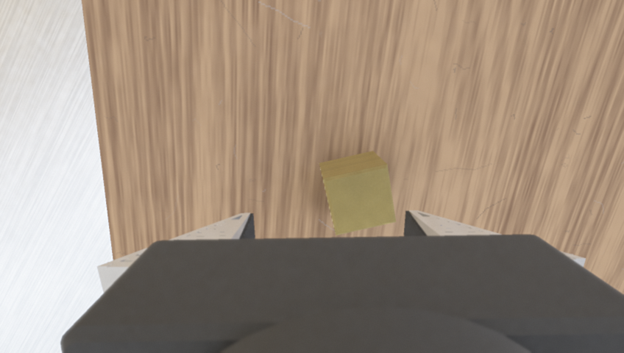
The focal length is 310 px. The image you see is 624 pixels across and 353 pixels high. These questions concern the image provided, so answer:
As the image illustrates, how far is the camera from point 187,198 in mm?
159

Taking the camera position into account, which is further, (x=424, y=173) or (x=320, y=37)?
(x=424, y=173)

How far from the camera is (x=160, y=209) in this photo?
0.160 m

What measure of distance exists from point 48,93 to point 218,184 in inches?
3.39

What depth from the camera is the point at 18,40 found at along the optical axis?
0.134m

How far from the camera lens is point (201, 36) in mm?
137

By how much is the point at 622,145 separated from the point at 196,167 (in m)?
0.221

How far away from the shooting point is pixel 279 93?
0.477 ft

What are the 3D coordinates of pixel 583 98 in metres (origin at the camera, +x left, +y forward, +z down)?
(-0.135, 0.153, -0.039)

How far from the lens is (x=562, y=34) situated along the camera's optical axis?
0.144 m

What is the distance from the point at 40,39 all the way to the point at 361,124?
0.148 metres

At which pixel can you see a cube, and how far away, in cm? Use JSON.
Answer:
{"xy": [358, 192], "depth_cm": 13.3}

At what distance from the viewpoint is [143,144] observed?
150 millimetres

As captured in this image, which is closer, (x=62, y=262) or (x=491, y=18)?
(x=491, y=18)

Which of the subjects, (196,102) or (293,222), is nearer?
(196,102)

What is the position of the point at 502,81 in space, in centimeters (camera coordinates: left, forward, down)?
(-9.2, 14.9, -4.6)

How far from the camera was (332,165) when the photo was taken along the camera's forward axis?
0.482 feet

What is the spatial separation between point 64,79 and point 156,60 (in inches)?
1.70
